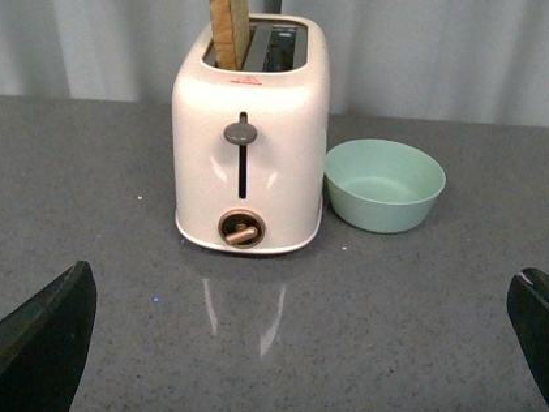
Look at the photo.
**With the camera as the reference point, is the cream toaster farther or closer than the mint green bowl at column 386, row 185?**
closer

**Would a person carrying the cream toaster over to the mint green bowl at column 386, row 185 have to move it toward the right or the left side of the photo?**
right

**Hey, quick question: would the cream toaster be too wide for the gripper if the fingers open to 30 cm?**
no

